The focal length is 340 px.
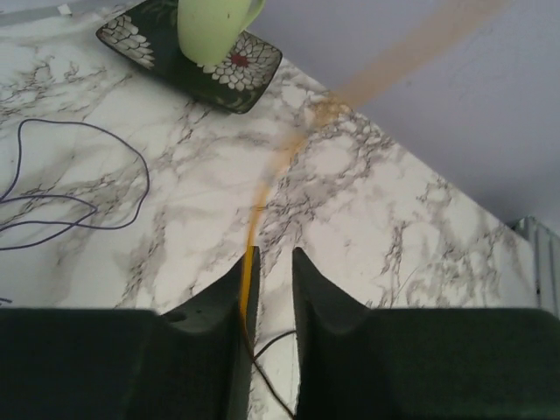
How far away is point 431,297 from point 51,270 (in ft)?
1.238

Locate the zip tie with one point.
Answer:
(259, 197)

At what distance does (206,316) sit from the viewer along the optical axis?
76 mm

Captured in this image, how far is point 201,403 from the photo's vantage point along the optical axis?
0.061m

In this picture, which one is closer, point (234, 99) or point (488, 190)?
point (234, 99)

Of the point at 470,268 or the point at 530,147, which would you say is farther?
the point at 530,147

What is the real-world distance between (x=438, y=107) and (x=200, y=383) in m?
0.626

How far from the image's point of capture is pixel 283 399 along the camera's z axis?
0.876ft

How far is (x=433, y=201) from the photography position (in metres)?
0.504

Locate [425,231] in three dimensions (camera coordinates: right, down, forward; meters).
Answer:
(0.195, 0.027, 0.456)

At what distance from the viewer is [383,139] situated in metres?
0.546

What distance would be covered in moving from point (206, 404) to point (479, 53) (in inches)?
23.83

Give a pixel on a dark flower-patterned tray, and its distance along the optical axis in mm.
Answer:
[255,80], 473 mm

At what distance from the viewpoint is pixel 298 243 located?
1.180ft

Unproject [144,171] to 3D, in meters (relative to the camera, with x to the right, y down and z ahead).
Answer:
(-0.132, -0.039, 0.335)

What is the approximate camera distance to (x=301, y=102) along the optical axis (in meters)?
0.513

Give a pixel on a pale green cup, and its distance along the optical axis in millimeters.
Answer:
(217, 26), 403 millimeters

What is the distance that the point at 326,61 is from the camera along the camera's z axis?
62.6 cm

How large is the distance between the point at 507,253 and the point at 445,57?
314 millimetres

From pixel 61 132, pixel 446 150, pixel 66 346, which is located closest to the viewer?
pixel 66 346
